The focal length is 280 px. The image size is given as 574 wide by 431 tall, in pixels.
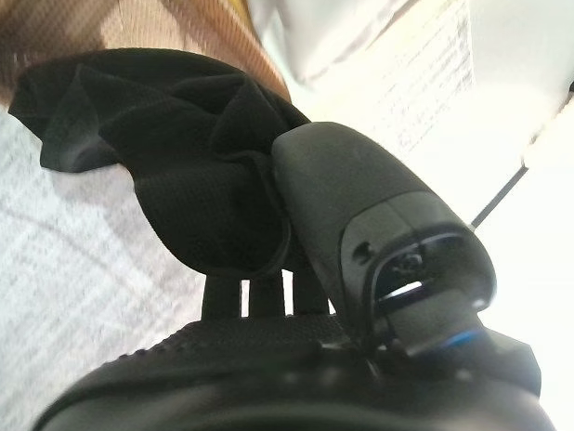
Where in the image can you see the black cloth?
(180,172)

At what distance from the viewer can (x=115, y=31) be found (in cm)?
47.3

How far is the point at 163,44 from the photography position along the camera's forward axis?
1.695 feet

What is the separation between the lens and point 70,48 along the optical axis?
45.0 cm

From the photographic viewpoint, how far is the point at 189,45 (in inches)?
21.23

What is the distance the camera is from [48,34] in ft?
1.407
